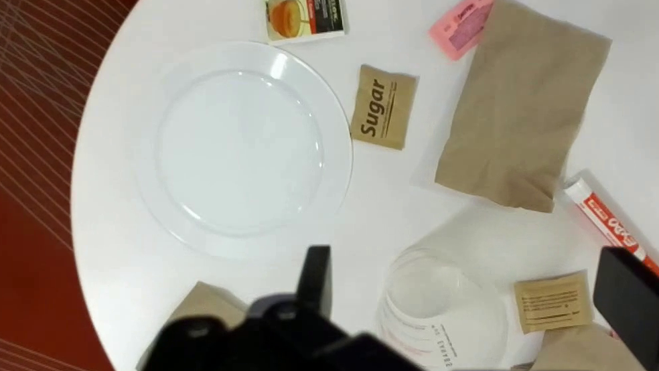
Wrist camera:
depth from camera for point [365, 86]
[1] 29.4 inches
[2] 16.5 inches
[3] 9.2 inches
[2] 16.5 inches
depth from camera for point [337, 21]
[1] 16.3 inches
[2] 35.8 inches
[1] 16.3 inches
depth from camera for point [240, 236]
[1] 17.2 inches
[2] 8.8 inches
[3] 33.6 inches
[1] 17.2 inches
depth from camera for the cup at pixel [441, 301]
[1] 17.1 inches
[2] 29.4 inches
[1] 17.1 inches
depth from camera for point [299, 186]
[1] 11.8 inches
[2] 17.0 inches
[2] 17.0 inches
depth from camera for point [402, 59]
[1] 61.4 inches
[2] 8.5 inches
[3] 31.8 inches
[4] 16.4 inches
[4] 16.4 inches
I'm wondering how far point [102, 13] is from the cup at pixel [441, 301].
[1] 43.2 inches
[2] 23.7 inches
[2] 23.7 inches
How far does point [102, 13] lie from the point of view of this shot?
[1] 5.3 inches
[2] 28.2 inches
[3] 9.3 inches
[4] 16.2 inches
[2] 28.2 inches
